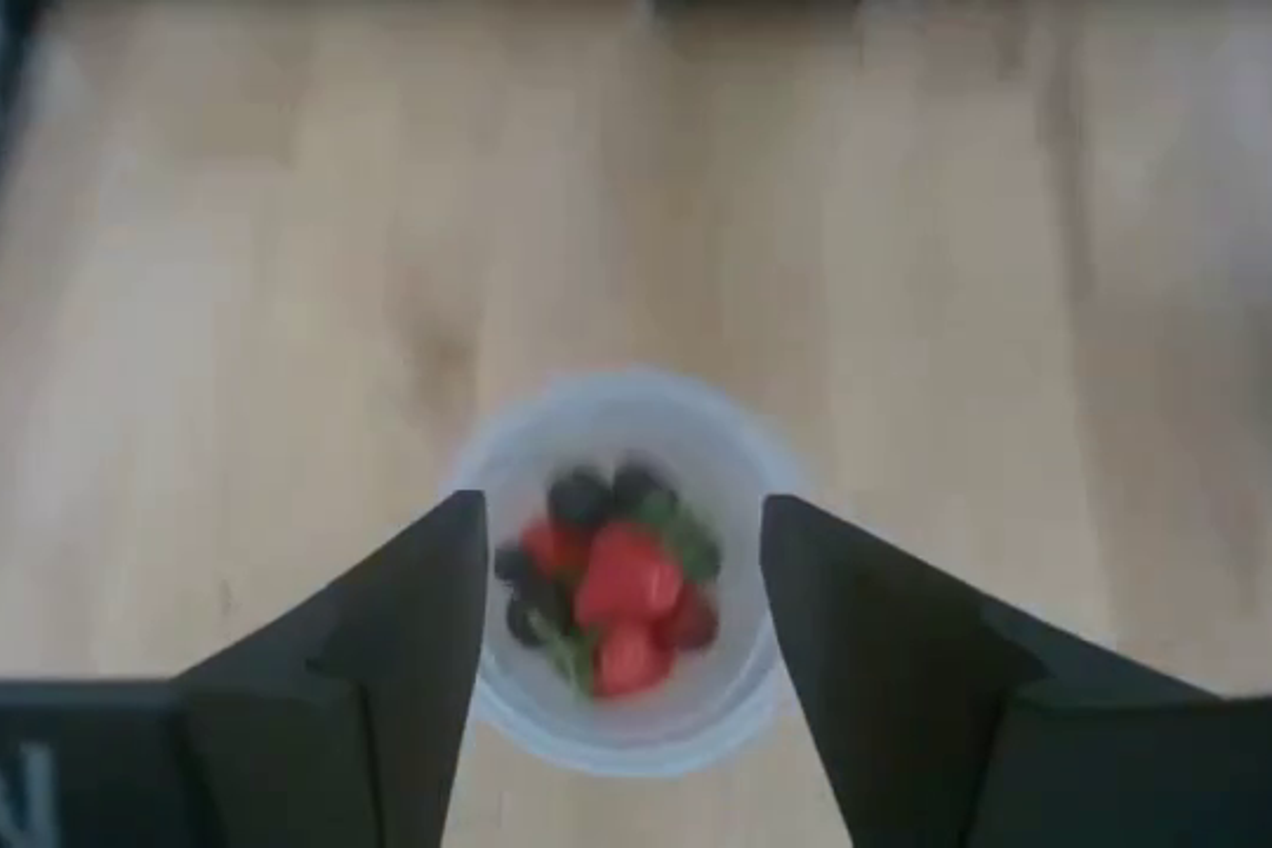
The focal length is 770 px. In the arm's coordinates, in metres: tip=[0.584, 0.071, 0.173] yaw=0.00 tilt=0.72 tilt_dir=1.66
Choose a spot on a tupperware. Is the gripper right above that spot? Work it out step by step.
Tupperware: pixel (620, 578)
Spot straight below the gripper: (615, 636)
Gap right in the image ≈ 0.002 m
Gap up in the image ≈ 0.018 m
Image right, in the arm's axes = (cos(yaw), sin(yaw)) = (cos(0.00), sin(0.00)) = (1.000, 0.000)
Image up, in the arm's axes = (-sin(yaw), cos(yaw)) = (0.000, 1.000)
Move = gap right * image right + gap up * image up = 0.002 * (1.000, 0.000) + 0.018 * (0.000, 1.000) = (0.002, 0.018) m
Goal = tip + move = (0.584, 0.071) + (0.002, 0.018) = (0.586, 0.089) m
Distance to move = sqrt(0.002^2 + 0.018^2) = 0.018 m
Lined up (within 0.02 m)? 0.018 < 0.02, so yes
